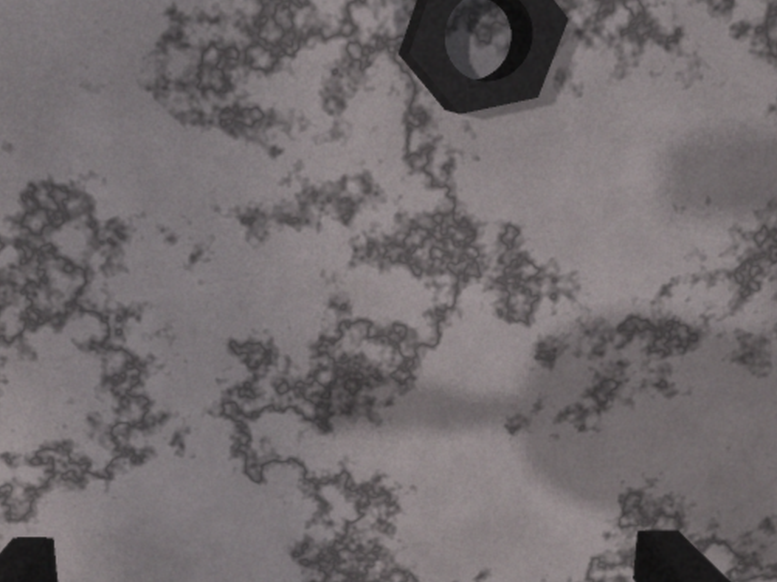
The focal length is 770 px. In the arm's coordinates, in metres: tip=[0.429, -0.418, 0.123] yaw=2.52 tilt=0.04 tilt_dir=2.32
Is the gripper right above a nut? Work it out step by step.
Nut: at (526, 33)
Where the gripper would land: (313, 324)
Offset right in the image ~ 0.061 m
Offset up in the image ~ 0.089 m
Image right, in the arm's axes = (cos(yaw), sin(yaw)) = (cos(2.52), sin(2.52)) = (-0.813, 0.582)
Image up, in the arm's axes = (-sin(yaw), cos(yaw)) = (-0.582, -0.813)
Move = offset right * image right + offset up * image up = 0.061 * (-0.813, 0.582) + 0.089 * (-0.582, -0.813) = (-0.101, -0.037) m
Target = tip + move = (0.429, -0.418) + (-0.101, -0.037) = (0.328, -0.455) m
Distance to move = sqrt((-0.101)**2 + (-0.037)**2) = 0.108 m
Lined up (within 0.02 m)? 0.108 >= 0.02, so no
